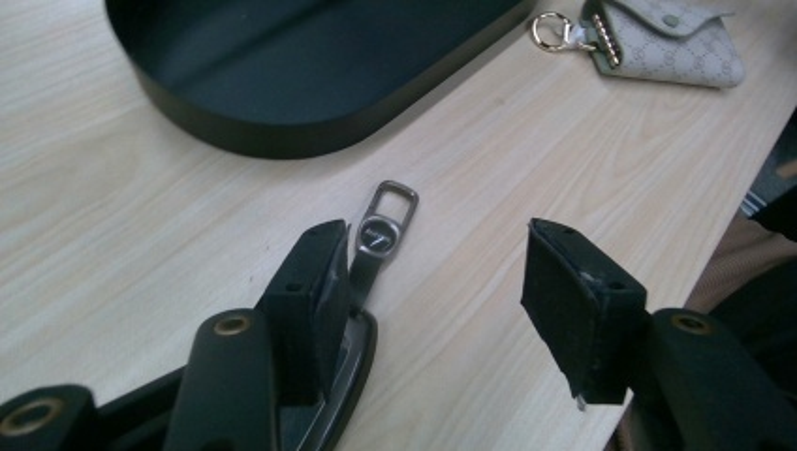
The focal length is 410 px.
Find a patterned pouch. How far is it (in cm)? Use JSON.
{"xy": [651, 40], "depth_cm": 26.3}
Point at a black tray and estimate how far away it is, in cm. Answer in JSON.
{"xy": [281, 77], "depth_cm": 21.8}
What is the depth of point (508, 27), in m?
0.262
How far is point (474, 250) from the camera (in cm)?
20.2
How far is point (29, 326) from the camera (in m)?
0.152
